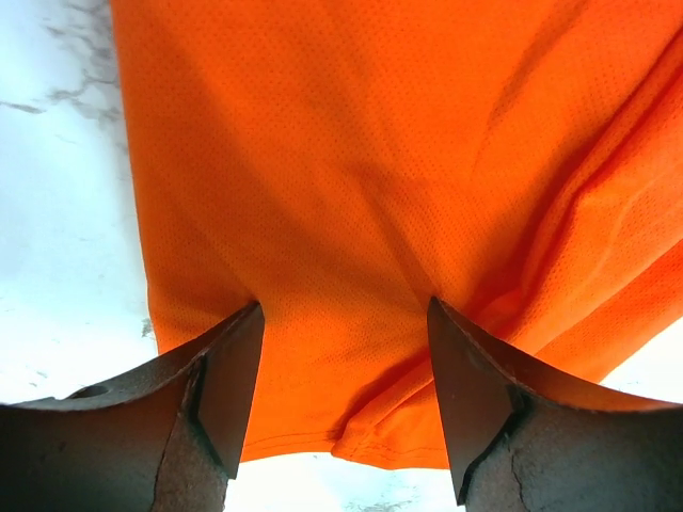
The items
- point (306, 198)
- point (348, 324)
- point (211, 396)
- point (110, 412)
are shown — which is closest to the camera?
point (110, 412)

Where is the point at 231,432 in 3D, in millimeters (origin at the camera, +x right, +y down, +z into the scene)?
(-30, 45, 108)

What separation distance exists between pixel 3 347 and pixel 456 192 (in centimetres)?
16.5

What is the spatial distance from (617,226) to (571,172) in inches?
0.90

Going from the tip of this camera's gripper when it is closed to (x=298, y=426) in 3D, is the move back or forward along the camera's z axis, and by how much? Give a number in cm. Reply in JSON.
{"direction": "forward", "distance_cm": 4.3}

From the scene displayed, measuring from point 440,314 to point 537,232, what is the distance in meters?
0.04

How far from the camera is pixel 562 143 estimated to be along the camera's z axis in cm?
12.2

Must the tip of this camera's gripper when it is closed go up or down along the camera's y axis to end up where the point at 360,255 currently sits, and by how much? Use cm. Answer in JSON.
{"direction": "up", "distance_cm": 1.9}

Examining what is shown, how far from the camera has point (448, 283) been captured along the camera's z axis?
146 millimetres

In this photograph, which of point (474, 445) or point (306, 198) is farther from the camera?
point (306, 198)

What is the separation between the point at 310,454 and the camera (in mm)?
229

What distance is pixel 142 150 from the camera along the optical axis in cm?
10.6

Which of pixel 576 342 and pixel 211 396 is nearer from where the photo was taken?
pixel 211 396

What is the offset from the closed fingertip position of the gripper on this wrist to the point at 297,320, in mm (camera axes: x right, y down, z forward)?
(-16, 4, 1)

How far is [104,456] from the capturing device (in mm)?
55

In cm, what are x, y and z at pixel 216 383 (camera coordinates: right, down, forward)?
(-3.0, 2.9, 9.6)

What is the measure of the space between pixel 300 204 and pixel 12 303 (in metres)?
0.10

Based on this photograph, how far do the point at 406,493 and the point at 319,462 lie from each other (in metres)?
0.09

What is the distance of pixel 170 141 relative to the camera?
10.6 centimetres

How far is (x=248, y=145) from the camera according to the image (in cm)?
11.0

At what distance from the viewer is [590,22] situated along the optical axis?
10.1cm

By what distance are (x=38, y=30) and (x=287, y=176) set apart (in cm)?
6.3

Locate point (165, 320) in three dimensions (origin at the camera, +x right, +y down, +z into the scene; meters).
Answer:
(-0.062, 0.022, 0.143)

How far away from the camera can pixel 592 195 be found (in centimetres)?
12.4

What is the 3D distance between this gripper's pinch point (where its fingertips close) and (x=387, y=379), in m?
0.05

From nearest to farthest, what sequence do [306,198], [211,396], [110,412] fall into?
[110,412] → [211,396] → [306,198]
